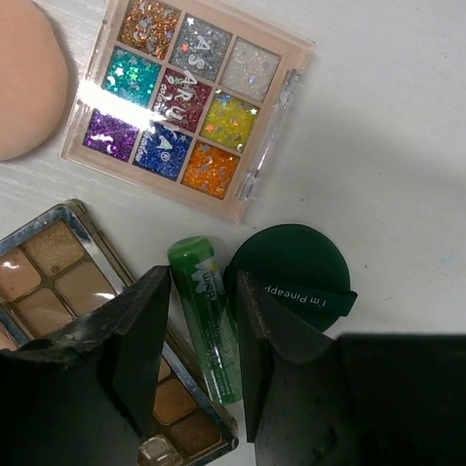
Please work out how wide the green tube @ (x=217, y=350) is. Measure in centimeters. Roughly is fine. 2 centimeters.
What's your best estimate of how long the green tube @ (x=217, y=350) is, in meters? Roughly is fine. 0.07 meters.
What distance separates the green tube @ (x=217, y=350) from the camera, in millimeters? 148 millimeters.
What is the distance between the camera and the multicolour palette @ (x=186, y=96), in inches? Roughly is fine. 5 inches.
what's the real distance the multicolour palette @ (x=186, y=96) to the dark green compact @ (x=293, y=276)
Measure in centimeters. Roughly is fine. 8 centimeters.
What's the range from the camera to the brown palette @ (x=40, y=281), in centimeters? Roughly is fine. 15 centimeters.
